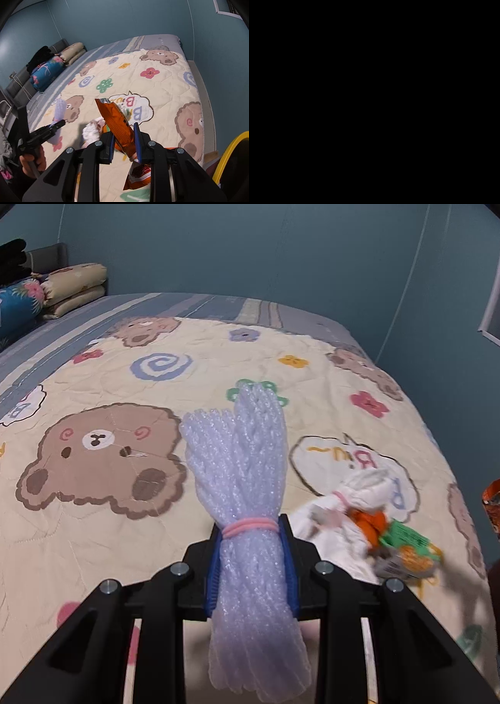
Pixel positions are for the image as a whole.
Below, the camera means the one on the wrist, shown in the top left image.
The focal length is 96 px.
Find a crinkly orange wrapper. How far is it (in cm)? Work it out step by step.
Location: (115, 122)
Opposite edges: (109, 129), (127, 120)
Size in the image = sqrt((127 - 109)**2 + (129 - 120)**2) = 20 px
Real size ~ 2.1 cm
Distance from the camera = focal length * real size / size in the image = 96 * 2.1 / 20 = 10.1 cm
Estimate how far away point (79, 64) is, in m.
1.151
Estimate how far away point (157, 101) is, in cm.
29.7
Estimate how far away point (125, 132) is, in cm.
9.7
